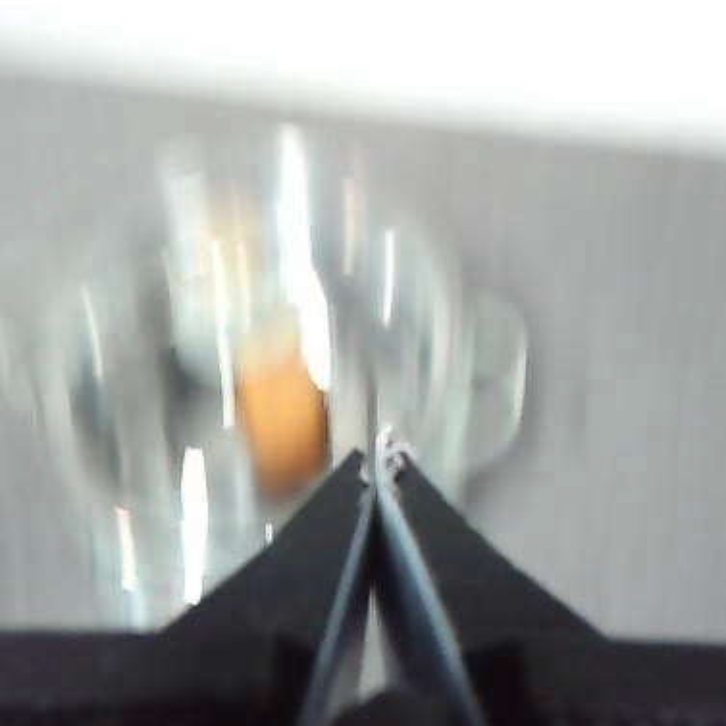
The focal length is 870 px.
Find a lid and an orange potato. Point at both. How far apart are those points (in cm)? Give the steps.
Lid: pixel (129, 399), depth ≈ 54.5 cm
Orange potato: pixel (278, 399), depth ≈ 49.7 cm
Offset across the image ≈ 9.9 cm
Depth offset = 54.5 - 49.7 = 4.8 cm
Distance = √(offset across the image² + depth offset²) = √(9.9² + 4.8²) = 11.0 cm
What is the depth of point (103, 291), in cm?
51.8
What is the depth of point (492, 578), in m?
0.09
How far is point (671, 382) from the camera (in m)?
0.60
